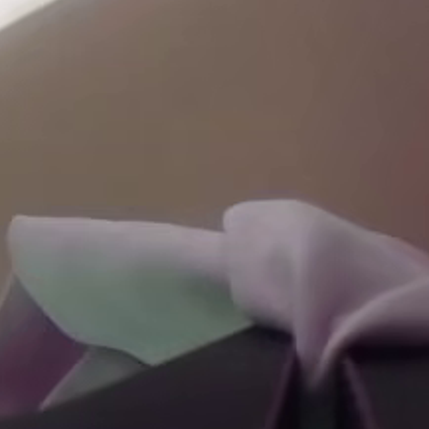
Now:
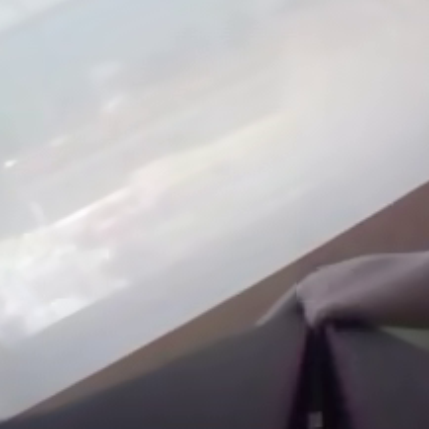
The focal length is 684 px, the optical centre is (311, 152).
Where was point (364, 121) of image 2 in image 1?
out of view
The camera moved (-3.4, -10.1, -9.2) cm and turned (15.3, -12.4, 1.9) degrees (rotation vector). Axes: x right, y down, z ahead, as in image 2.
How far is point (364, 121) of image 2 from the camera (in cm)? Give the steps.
Same point in image 1: out of view, so can't triangulate
Estimated depth ≈ 93.9 cm
